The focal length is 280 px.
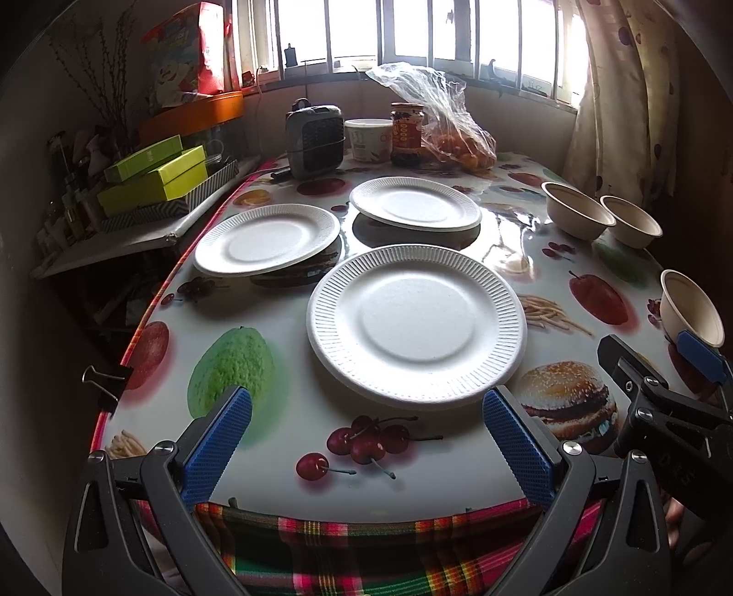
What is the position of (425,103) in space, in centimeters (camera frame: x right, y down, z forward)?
(13.1, -44.4, 48.3)

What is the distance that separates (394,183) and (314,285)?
0.783 ft

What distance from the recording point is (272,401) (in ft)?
0.582

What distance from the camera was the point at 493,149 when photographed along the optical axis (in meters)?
0.527

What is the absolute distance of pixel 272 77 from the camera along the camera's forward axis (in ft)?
1.895

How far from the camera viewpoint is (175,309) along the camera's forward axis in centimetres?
24.5

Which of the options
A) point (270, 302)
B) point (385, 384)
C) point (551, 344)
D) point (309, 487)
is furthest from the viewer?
point (270, 302)

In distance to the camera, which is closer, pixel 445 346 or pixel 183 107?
pixel 445 346

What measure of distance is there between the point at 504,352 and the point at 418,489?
112 millimetres

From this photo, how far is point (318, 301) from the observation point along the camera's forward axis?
22.7cm

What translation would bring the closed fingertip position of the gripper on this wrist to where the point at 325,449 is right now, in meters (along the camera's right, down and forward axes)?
(-0.023, 0.050, 0.023)

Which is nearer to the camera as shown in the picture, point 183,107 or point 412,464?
point 412,464

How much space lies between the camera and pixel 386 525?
120mm

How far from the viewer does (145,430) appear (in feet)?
0.503

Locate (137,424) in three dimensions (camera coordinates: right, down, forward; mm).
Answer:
(-181, 92, 156)

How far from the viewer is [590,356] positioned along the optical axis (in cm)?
18.4

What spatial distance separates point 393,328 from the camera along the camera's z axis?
218mm

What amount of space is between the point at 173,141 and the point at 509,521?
709 mm

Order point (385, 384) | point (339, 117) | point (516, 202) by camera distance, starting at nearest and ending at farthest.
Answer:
point (385, 384)
point (516, 202)
point (339, 117)

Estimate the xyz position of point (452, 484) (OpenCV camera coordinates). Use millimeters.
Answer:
(51, 101, 133)

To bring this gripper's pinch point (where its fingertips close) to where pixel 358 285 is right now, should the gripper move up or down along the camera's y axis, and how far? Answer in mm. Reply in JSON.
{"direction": "up", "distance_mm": 55}

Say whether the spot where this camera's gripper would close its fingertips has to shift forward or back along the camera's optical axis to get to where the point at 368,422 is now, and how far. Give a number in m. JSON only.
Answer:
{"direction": "forward", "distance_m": 0.036}

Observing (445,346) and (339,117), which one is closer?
(445,346)

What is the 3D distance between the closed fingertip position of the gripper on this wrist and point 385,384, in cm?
4.7

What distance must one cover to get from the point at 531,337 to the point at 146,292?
2.722 ft

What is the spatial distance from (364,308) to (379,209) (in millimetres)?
166

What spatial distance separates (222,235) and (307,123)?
246 millimetres
